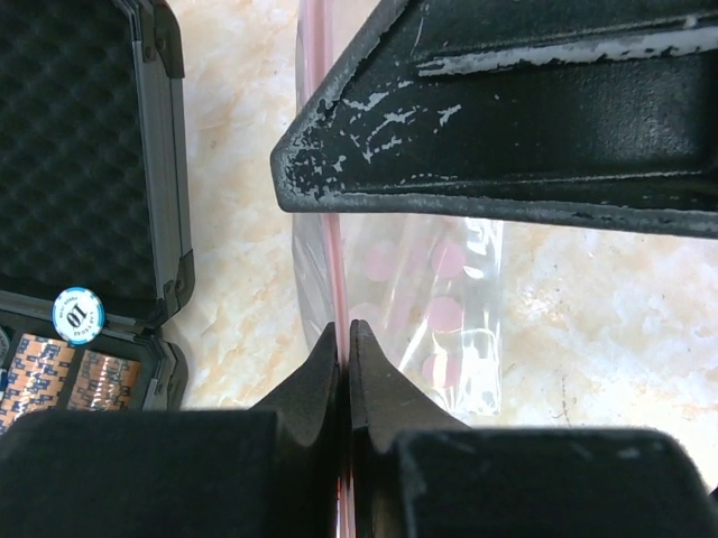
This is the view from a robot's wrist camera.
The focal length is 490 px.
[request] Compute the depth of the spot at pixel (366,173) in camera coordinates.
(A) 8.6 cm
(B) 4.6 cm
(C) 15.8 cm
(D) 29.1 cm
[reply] (A)
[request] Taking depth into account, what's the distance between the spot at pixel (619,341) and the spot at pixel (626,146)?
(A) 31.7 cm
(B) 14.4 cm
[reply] (A)
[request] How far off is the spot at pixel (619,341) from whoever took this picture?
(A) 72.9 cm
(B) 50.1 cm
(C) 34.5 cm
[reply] (C)
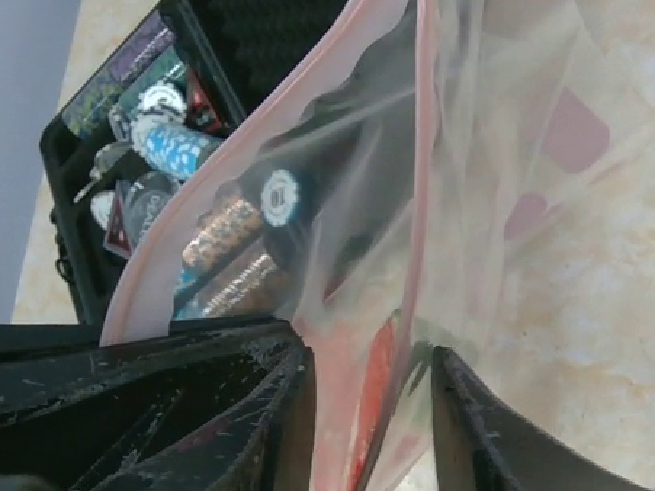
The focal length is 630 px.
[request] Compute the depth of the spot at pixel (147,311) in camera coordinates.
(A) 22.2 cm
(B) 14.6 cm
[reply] (B)
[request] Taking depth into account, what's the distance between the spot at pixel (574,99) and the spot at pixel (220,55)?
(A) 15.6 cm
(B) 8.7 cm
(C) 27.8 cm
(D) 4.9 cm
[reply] (C)
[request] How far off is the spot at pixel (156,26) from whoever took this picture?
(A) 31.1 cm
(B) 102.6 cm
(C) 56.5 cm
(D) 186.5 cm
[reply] (C)
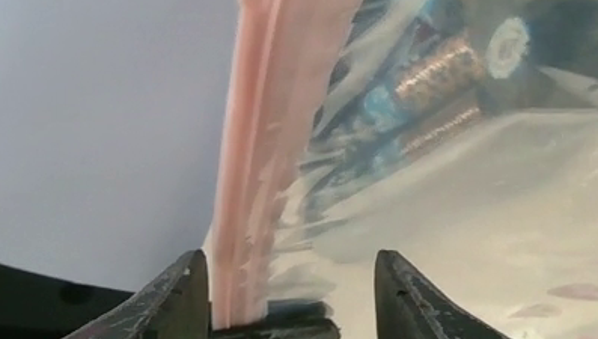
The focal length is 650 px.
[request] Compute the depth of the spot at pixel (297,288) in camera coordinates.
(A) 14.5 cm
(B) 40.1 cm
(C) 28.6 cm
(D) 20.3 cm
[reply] (D)
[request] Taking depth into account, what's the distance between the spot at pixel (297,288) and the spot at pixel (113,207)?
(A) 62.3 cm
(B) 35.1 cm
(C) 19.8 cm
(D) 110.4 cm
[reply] (A)
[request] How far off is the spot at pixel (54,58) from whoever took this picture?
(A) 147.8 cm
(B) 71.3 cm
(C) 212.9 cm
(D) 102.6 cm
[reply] (B)
